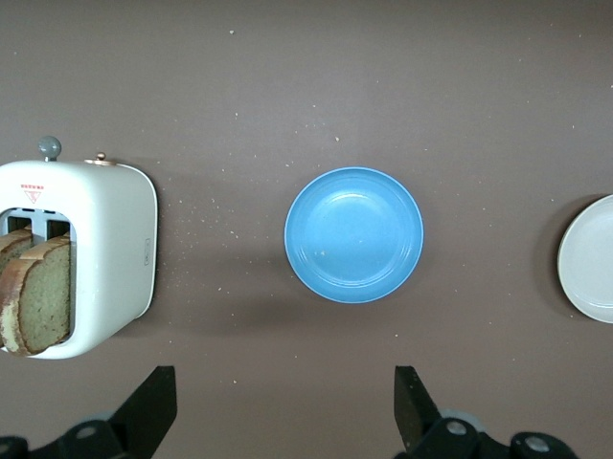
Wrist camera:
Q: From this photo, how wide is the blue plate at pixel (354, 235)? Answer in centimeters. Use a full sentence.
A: Width-wise, the blue plate at pixel (354, 235) comes in at 20 cm.
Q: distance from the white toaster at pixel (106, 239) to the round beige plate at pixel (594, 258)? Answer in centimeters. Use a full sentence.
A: Measured in 3D, the distance from the white toaster at pixel (106, 239) to the round beige plate at pixel (594, 258) is 67 cm.
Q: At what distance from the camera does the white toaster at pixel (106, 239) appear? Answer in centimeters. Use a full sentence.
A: Seen from the camera, the white toaster at pixel (106, 239) lies at a depth of 41 cm.
